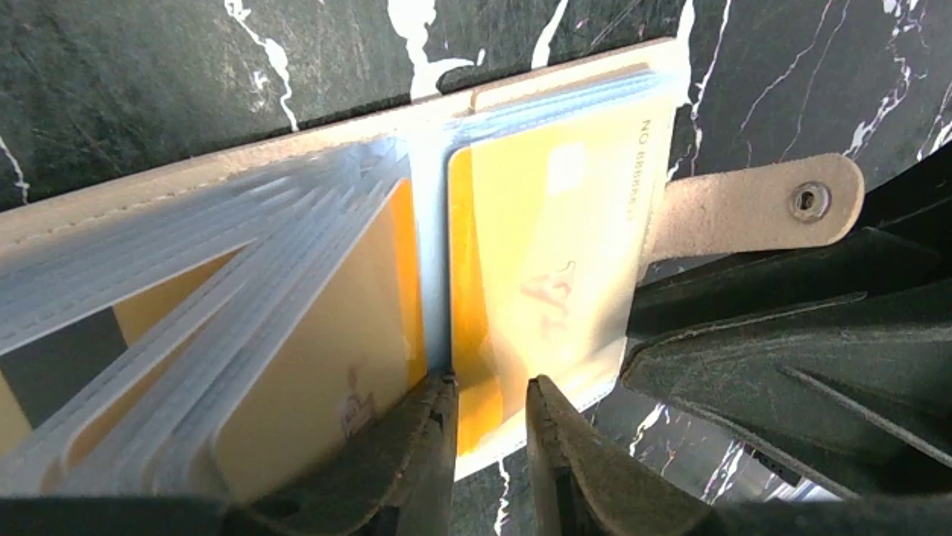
- sideways alignment to the gold credit card at column 551, row 186: Right by 1.3 centimetres
- TCP to the gold credit card at column 551, row 186 along tool axis: 2.2 centimetres
